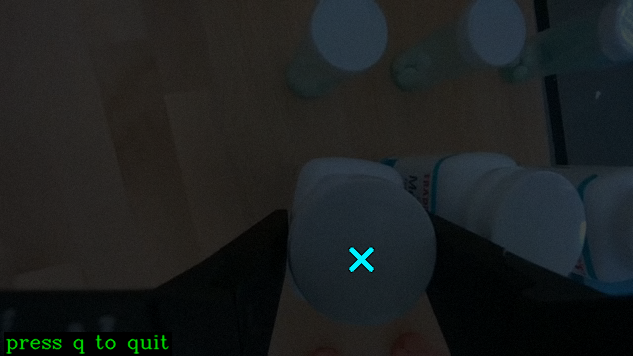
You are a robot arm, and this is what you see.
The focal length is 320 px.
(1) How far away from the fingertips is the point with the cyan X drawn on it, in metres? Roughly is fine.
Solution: Looks like 0.03 metres.
